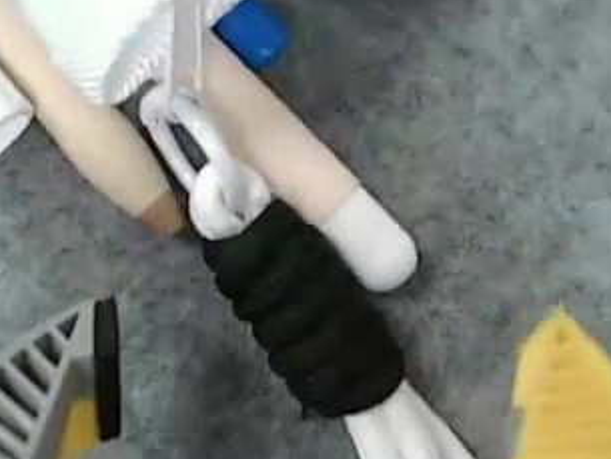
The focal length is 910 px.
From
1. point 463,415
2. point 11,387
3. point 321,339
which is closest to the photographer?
point 11,387

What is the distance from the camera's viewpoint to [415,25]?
0.520 ft

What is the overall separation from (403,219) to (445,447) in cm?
3.6

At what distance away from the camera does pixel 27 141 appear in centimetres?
14.3

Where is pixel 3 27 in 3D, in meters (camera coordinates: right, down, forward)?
(-0.046, -0.031, 0.135)

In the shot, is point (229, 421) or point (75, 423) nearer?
point (75, 423)

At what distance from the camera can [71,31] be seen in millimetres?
105

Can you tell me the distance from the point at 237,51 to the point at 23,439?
0.073 meters

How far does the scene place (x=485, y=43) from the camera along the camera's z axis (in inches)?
6.33

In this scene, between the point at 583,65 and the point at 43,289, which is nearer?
the point at 43,289

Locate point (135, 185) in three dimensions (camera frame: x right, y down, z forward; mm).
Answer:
(-25, -7, 135)

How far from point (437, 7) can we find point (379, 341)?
0.059 m

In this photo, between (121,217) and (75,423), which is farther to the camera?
(121,217)

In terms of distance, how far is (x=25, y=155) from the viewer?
0.143 metres

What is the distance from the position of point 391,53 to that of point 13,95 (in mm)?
64

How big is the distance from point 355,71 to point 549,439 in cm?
7.1

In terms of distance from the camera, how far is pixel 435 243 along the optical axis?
0.155m

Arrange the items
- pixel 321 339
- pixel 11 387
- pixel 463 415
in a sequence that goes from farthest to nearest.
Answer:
pixel 463 415
pixel 321 339
pixel 11 387

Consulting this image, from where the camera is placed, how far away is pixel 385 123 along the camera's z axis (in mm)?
156

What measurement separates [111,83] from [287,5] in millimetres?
54

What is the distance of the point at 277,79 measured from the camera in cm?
15.3

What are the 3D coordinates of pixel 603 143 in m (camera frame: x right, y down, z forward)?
(0.049, -0.015, 0.163)

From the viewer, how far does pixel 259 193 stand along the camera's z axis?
13.5 cm
